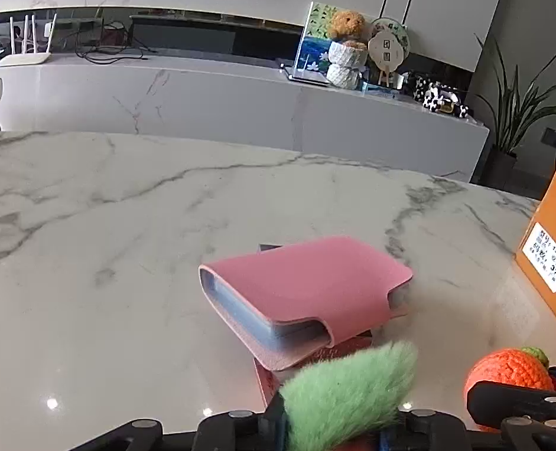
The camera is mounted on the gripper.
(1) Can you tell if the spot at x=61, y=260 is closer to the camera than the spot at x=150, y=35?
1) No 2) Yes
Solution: 2) Yes
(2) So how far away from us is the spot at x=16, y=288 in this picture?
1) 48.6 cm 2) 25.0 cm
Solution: 2) 25.0 cm
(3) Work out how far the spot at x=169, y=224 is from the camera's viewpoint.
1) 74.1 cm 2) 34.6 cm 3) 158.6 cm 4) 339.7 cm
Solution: 2) 34.6 cm
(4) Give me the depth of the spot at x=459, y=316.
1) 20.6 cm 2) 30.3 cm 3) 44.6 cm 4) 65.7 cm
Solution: 2) 30.3 cm
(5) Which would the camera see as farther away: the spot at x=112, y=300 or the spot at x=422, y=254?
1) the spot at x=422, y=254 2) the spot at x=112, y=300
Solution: 1) the spot at x=422, y=254
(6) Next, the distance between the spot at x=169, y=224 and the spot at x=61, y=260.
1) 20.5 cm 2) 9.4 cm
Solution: 2) 9.4 cm
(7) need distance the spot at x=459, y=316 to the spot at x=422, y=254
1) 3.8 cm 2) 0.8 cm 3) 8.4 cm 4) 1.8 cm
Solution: 3) 8.4 cm
